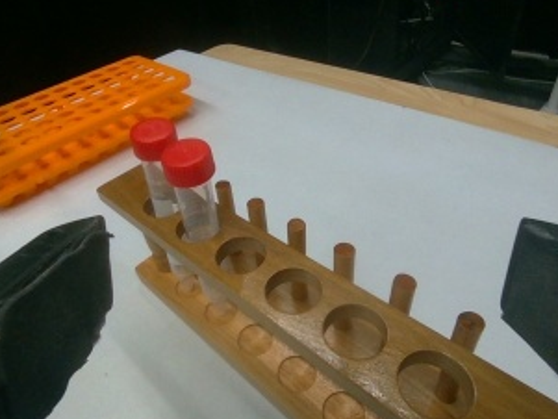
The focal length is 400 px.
1. Find the depth of the wooden rack seen at [373, 308]. [inches]
The distance between the lens and the wooden rack seen at [373, 308] is 6.0 inches.
2. Measure how much further back the point at [243, 288] is relative to the point at [527, 308]. [inches]
Taking the point at [527, 308] as the reference, the point at [243, 288] is farther away by 3.2 inches.
3. How far away from the viewer does the point at [275, 414] sit? [inches]
The picture puts the point at [275, 414] at a depth of 8.2 inches.
4. Distance of the point at [494, 54] from the lens? [inches]
The point at [494, 54] has a depth from the camera of 62.8 inches.
5. Tell me the distance from the viewpoint to the point at [43, 173]. [inches]
In camera coordinates, the point at [43, 173] has a depth of 14.4 inches.
6. I want to know how far the point at [473, 210] is from the camera. [inches]
The point at [473, 210] sits 12.1 inches from the camera.
7. Need depth of the point at [71, 349] from the camera. [inches]
Relative to the camera, the point at [71, 349] sits at a depth of 2.8 inches.
